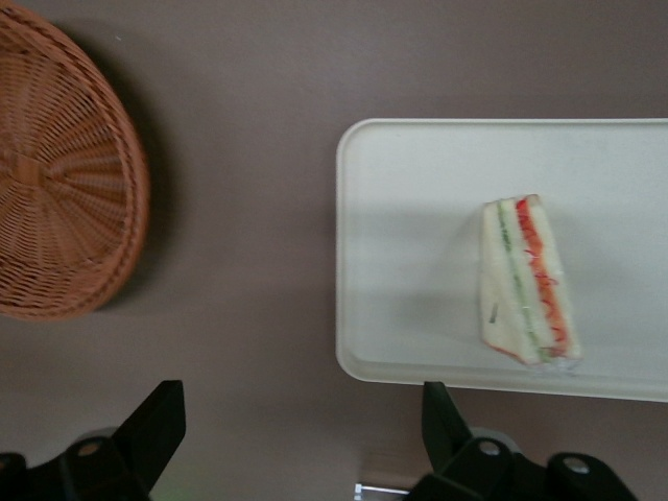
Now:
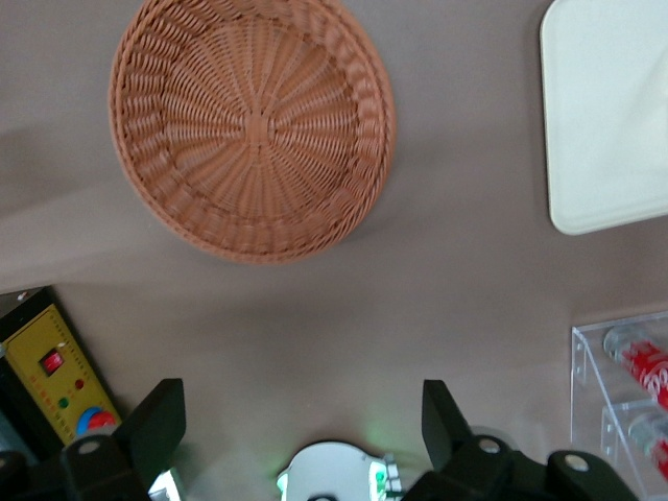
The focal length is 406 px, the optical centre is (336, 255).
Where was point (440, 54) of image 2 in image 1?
[233, 147]
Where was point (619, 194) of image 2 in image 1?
[419, 350]
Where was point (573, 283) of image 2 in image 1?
[363, 432]
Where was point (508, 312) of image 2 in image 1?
[290, 442]
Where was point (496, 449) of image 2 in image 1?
on the gripper
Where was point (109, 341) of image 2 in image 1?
out of view
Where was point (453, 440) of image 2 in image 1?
on the gripper
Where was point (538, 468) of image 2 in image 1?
on the gripper
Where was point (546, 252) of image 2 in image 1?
[335, 389]
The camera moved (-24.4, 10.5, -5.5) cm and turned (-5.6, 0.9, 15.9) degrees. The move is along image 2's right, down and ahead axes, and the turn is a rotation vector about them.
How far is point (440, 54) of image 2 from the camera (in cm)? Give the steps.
In image 1: (233, 147)
Lens distortion: small
With the camera's turn undone = (233, 147) rotated by (5.6, -0.9, -15.9) degrees = (191, 138)
Shift in x = 191 - 440 = -249 px
Pixels from centre = 191 - 336 = -145 px
Depth = (focal length · move right - pixels from centre · move ahead) / shift = (406 · (-24.4) - (-145) · (-5.5)) / (-249) = (-9906.4 - 797.5) / (-249) = -10703.9 / (-249) = 43.0 cm
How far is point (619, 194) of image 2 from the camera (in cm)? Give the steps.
In image 1: (419, 350)
Lens distortion: small
With the camera's turn undone = (419, 350) rotated by (5.6, -0.9, -15.9) degrees = (428, 284)
Shift in x = 428 - 619 = -191 px
Pixels from centre = 428 - 336 = 92 px
Depth = (focal length · move right - pixels from centre · move ahead) / shift = (406 · (-24.4) - 92 · (-5.5)) / (-191) = (-9906.4 - (-506)) / (-191) = -9400.4 / (-191) = 49.2 cm
